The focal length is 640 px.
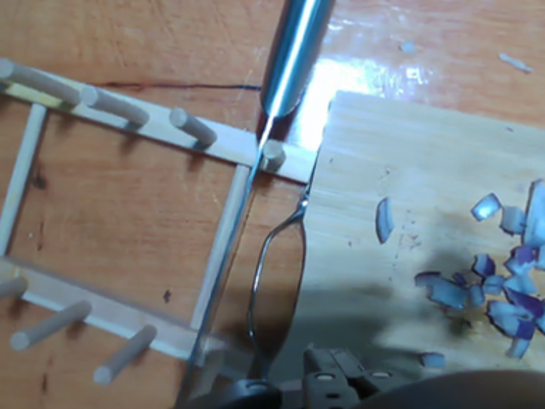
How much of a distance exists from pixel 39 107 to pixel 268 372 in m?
0.213

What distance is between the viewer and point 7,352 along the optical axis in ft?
1.308

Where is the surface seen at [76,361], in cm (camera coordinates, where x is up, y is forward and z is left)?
(-9.9, 39.7, 12.4)

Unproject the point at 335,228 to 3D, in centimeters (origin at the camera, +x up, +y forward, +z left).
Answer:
(-1.4, 37.4, -3.6)

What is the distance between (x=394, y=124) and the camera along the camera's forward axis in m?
0.373

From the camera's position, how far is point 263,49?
0.393 meters

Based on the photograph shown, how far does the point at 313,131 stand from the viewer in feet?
1.283

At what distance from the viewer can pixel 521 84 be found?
0.387m

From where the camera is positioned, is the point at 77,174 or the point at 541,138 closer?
the point at 541,138

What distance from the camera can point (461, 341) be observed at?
1.219ft

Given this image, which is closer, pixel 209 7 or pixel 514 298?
pixel 514 298

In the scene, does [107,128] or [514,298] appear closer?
[514,298]

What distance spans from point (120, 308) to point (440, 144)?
20.8cm

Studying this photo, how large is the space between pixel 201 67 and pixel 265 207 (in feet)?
0.310

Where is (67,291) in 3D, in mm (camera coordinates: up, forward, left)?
(-53, 381, 124)

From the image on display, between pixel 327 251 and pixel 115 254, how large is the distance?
132 mm

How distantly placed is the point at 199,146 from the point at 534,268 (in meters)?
0.199

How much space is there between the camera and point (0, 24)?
40.0 cm

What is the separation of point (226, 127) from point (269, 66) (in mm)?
83

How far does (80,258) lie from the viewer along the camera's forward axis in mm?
398

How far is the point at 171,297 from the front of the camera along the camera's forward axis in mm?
395
